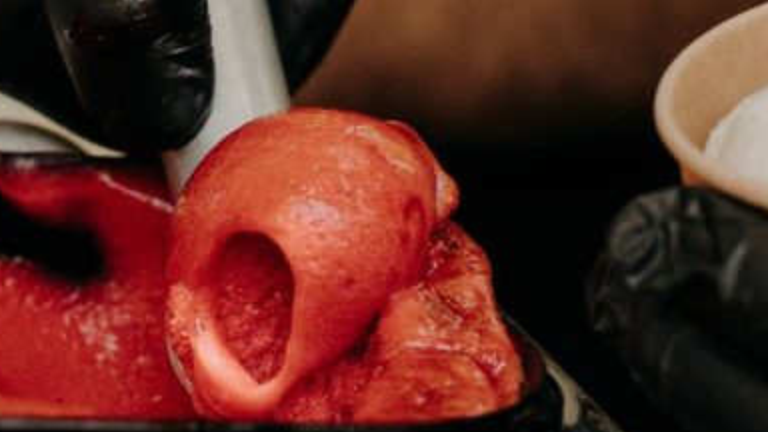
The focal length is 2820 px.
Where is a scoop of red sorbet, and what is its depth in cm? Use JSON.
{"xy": [333, 279], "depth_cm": 46.3}
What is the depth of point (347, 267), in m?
0.464
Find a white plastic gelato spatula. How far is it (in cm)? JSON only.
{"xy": [229, 11], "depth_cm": 56.6}
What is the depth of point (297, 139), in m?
0.483
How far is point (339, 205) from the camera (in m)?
0.468
